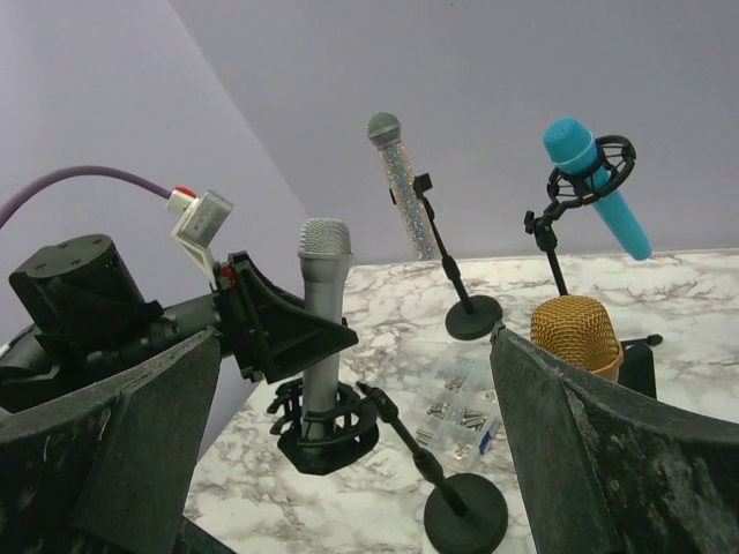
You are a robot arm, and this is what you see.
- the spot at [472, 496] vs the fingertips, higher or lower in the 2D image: lower
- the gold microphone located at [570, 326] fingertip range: 14.1 centimeters
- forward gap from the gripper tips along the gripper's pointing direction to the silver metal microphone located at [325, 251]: 18.5 centimeters
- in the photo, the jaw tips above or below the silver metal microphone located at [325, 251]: below
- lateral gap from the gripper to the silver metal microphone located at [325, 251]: left: 3.3 centimeters
